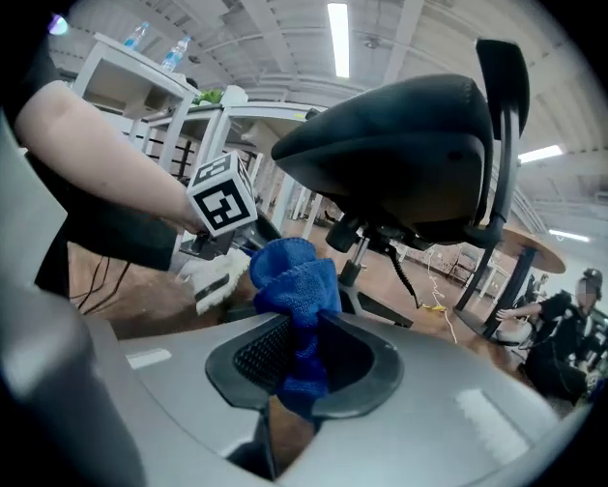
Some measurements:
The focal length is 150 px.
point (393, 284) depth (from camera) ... 41.9 in
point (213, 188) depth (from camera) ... 5.5 in
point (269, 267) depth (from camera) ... 4.7 in
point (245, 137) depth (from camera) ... 26.7 in
